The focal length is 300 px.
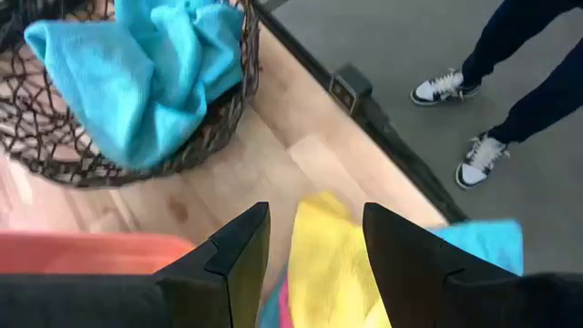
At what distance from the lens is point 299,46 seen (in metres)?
0.435

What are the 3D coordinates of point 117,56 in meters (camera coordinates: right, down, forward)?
(-0.179, -0.112, 0.297)

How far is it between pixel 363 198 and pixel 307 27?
129.5 centimetres

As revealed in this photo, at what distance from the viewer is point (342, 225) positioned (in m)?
0.330

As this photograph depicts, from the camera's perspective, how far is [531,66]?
4.300 ft

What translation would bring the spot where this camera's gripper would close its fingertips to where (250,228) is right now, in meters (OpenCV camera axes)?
(-0.022, -0.002, -0.029)

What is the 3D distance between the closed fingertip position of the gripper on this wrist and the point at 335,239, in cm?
22.3

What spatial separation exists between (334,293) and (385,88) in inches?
46.98

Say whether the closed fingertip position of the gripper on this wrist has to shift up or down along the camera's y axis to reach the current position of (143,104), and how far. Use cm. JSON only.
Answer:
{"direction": "up", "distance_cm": 8.2}

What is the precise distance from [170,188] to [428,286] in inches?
14.78

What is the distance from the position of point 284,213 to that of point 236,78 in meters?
0.170

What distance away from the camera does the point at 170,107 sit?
0.305m

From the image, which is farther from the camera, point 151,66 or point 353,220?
point 353,220

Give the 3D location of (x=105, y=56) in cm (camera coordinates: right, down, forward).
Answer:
(-19.1, -11.2, 29.6)

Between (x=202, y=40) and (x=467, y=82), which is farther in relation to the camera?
(x=467, y=82)

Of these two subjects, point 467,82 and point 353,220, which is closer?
point 353,220

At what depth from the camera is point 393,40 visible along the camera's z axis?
1392 mm

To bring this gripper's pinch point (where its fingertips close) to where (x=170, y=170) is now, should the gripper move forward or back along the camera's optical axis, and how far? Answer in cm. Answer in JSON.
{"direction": "forward", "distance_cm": 19.6}

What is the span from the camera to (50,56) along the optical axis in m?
0.288

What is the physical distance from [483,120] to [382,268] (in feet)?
4.669

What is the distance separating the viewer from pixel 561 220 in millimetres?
1119

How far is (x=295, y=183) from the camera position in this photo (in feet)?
1.247

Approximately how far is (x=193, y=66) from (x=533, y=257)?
1.351 meters

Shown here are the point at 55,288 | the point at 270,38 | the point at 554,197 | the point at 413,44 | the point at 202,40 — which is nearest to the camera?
the point at 55,288

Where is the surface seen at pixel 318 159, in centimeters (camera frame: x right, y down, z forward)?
(3.2, -0.8, 38.7)

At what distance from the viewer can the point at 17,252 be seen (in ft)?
0.863

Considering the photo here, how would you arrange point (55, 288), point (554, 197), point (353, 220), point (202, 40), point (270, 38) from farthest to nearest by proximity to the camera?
point (554, 197)
point (270, 38)
point (353, 220)
point (202, 40)
point (55, 288)
